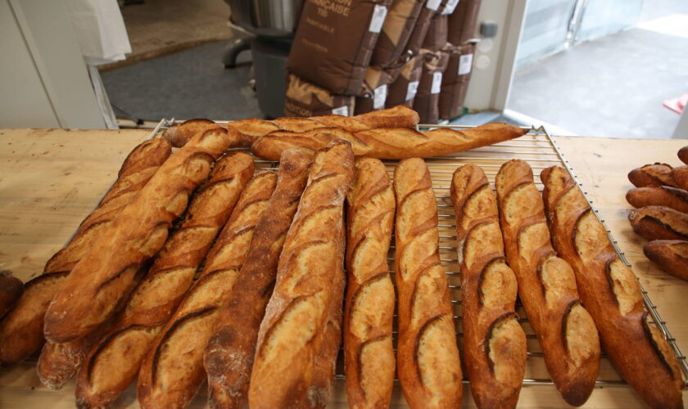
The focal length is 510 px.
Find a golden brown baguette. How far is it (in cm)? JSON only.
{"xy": [389, 141], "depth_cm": 95.5}
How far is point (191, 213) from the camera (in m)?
0.80
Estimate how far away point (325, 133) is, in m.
0.95
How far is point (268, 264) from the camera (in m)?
0.69
